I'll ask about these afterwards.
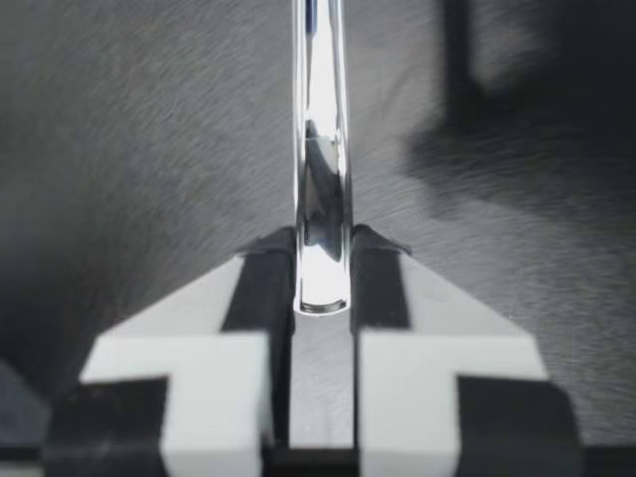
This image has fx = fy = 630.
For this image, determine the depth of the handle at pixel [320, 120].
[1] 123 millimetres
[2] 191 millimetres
[1]
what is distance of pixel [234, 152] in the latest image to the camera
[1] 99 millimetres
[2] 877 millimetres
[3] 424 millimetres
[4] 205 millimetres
[4]
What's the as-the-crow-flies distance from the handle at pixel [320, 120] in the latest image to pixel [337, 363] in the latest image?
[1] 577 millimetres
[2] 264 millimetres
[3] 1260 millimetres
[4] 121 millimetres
[4]
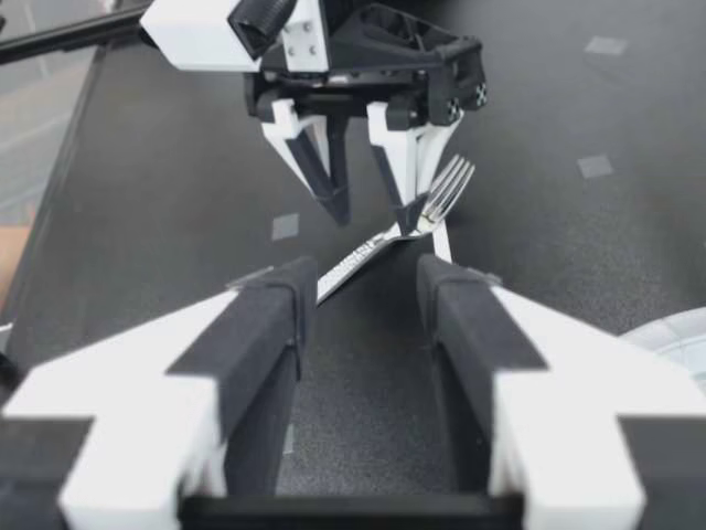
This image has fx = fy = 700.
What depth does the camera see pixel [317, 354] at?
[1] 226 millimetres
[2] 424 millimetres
[2]
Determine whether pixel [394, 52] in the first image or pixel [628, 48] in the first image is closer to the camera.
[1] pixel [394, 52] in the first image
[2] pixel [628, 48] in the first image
[2]
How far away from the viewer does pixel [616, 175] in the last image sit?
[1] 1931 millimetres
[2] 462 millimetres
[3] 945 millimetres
[2]
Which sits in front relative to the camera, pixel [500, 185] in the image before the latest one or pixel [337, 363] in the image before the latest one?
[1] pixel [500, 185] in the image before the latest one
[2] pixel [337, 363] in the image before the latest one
[1]
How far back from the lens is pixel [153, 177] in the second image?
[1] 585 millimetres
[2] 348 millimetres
[1]
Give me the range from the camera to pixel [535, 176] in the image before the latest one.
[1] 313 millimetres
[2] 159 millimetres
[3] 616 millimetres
[2]
